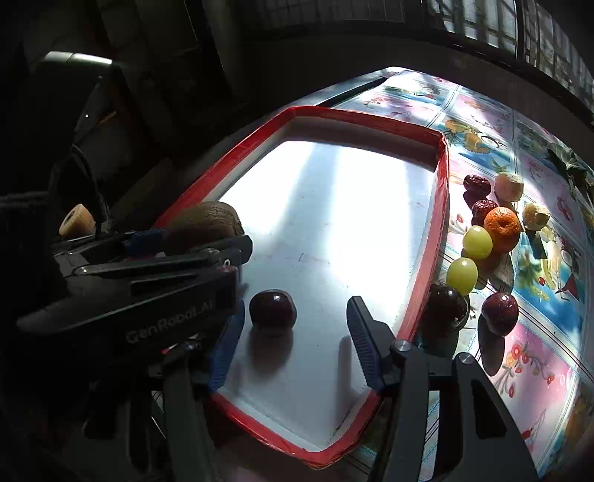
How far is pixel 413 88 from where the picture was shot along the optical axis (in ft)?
1.161

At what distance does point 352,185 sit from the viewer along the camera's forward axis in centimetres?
20.1

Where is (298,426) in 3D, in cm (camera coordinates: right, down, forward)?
(0.2, 10.3, 9.9)

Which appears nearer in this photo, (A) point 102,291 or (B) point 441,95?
(A) point 102,291

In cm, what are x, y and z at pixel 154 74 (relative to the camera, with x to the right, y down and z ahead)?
(-94.0, -115.0, 99.5)

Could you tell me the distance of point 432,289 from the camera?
12.1 centimetres

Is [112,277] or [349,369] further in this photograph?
[349,369]

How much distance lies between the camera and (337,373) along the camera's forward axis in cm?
11.5

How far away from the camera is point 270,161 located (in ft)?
0.808

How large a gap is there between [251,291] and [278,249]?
3.8 cm

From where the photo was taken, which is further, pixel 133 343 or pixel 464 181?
pixel 464 181

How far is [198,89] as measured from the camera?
1.277 meters

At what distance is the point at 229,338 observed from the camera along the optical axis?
0.299ft

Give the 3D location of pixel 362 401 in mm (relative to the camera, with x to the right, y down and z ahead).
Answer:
(38, 88, 102)

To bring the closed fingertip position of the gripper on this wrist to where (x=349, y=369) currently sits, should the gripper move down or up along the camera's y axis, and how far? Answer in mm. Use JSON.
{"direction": "down", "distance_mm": 35}

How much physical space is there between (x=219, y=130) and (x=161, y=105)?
57.2cm

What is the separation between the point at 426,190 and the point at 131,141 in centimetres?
194.7

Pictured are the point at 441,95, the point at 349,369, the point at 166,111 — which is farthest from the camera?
the point at 166,111

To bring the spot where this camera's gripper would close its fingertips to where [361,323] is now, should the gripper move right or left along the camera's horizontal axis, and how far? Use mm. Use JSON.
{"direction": "right", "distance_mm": 28}

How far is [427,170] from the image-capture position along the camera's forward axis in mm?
198

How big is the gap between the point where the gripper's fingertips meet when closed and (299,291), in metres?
0.021

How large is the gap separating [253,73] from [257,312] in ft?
6.697

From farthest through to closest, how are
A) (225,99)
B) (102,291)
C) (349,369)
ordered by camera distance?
(225,99) → (349,369) → (102,291)

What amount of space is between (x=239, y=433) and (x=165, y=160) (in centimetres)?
168.4

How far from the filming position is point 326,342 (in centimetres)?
12.7

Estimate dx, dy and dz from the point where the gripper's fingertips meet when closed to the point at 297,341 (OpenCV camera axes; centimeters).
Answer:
(0.1, 2.2, 0.1)

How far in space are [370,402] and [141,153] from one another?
2.016 meters
